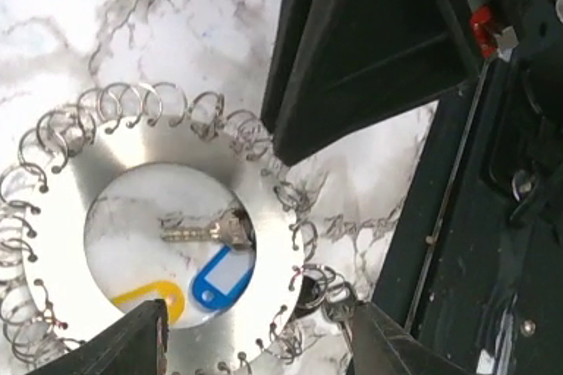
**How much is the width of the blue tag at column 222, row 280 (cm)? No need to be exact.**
About 2 centimeters.

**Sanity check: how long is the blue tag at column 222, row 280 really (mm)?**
Probably 38 millimeters.

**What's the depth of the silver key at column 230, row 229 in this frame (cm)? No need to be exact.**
I'd estimate 31 centimeters.

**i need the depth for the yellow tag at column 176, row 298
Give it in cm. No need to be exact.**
About 29 centimeters from the camera.

